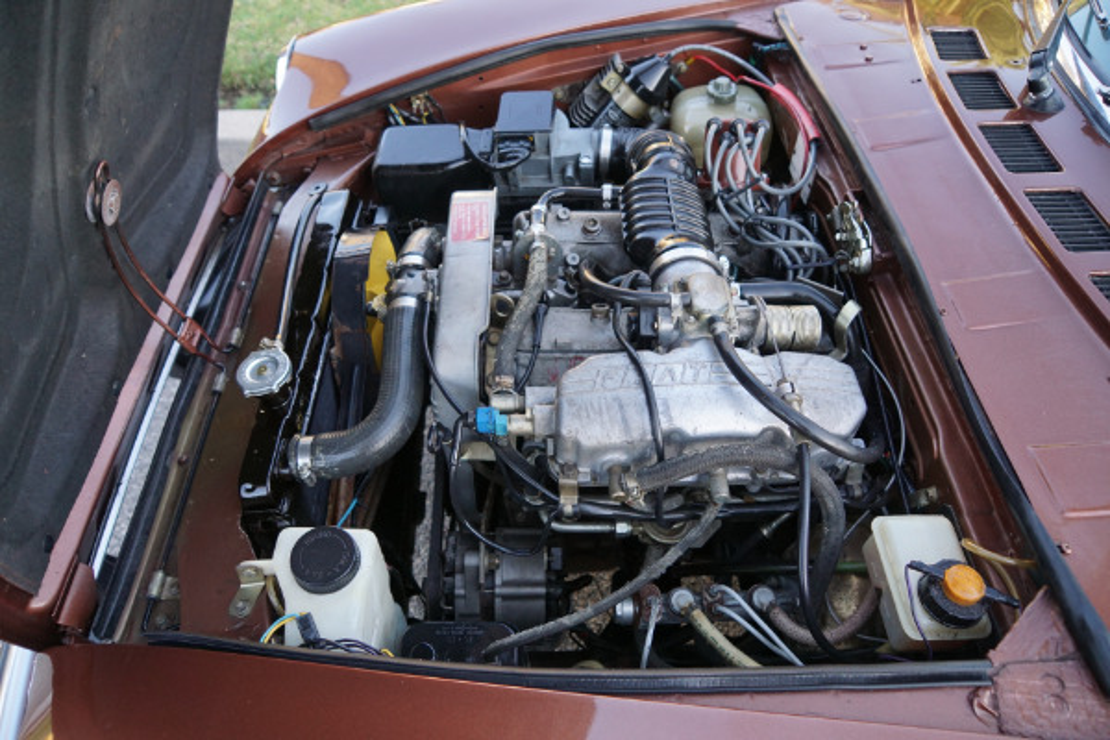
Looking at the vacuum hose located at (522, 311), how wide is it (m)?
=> A grasp on the vacuum hose located at (522, 311) requires a jaw opening of about 0.023 m.
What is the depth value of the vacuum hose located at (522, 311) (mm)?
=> Measured from the camera, the vacuum hose located at (522, 311) is 1246 mm away.
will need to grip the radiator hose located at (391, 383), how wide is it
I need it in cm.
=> The radiator hose located at (391, 383) is roughly 5.1 cm across.
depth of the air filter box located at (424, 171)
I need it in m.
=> The air filter box located at (424, 171) has a depth from the camera of 1.559 m.
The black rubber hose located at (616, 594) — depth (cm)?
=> The black rubber hose located at (616, 594) is at a depth of 116.6 cm.
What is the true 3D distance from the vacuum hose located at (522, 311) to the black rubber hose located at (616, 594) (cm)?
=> The vector from the vacuum hose located at (522, 311) to the black rubber hose located at (616, 594) has a length of 32.1 cm.
